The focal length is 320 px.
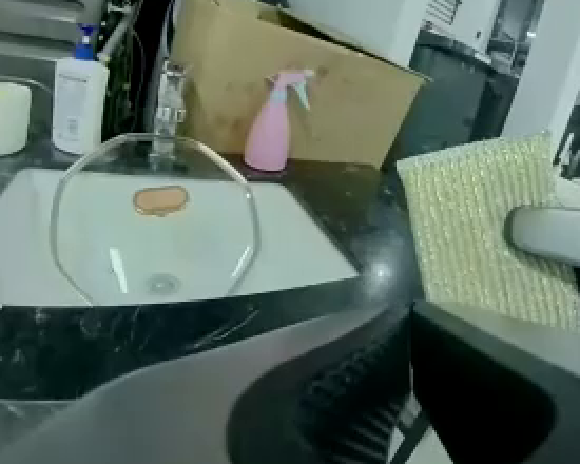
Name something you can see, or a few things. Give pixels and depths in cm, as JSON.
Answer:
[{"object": "lid", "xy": [152, 222], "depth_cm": 46.9}]

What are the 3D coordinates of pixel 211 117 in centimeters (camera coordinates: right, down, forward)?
(-16.1, -21.8, 62.2)

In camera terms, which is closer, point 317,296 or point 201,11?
point 317,296

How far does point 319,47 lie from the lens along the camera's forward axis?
573 mm

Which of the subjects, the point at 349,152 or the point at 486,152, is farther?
the point at 349,152

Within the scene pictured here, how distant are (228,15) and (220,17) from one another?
0.02 meters

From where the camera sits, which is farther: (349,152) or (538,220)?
(349,152)

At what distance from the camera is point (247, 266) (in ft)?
1.41

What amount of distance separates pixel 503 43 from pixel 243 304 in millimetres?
6301

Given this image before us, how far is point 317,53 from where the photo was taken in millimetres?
582

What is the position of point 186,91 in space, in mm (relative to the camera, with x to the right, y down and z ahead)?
(-216, -263, 609)

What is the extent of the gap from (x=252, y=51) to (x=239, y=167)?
8.80 inches

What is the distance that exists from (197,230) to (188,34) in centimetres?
40.5

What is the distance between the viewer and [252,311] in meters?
0.32

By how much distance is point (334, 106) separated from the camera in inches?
26.50

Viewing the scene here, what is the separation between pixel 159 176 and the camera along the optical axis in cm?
55.2

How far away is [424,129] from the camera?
1223mm

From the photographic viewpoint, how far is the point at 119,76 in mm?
914
